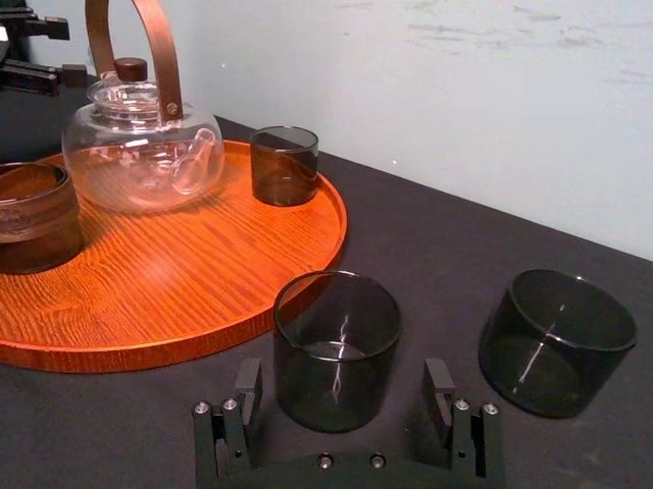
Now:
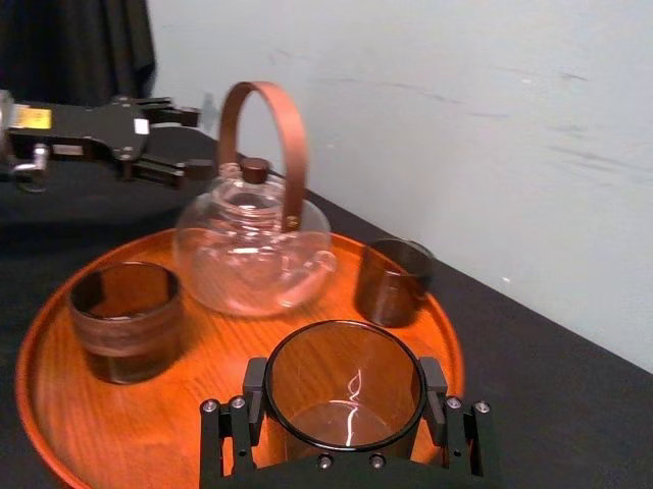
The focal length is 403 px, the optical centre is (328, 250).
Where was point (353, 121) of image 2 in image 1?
[240, 35]
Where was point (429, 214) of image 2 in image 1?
[322, 115]
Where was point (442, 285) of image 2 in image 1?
[337, 174]
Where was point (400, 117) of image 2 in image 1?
[281, 23]
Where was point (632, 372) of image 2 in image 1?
[495, 215]
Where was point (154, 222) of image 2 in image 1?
[48, 153]
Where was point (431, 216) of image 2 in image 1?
[324, 117]
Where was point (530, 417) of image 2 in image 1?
[406, 252]
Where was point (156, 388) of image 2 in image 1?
[63, 273]
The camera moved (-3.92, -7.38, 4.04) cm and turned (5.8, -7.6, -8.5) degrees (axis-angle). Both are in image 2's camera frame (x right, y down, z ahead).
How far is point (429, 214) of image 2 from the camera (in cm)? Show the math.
In image 1: (322, 115)
Lens distortion: small
With the camera's turn undone = (322, 115) rotated by (-5.8, 7.6, 8.5) degrees = (392, 162)
Parallax in y = 162 - 214 = -52 px
Pixels from centre = 162 - 250 = -88 px
Depth = (focal length * move down - pixels from centre * move ahead) / parallax = (403 * (-7.38) - (-88) * 4.04) / (-52) = (-2974.14 - (-355.52)) / (-52) = -2618.62 / (-52) = 50.4 cm
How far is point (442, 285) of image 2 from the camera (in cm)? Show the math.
In image 1: (337, 174)
Lens distortion: small
With the camera's turn undone = (337, 174) rotated by (-5.8, 7.6, 8.5) degrees = (399, 221)
Parallax in y = 221 - 285 = -64 px
Pixels from centre = 221 - 250 = -29 px
Depth = (focal length * move down - pixels from centre * move ahead) / parallax = (403 * (-7.38) - (-29) * 4.04) / (-64) = (-2974.14 - (-117.16)) / (-64) = -2856.98 / (-64) = 44.6 cm
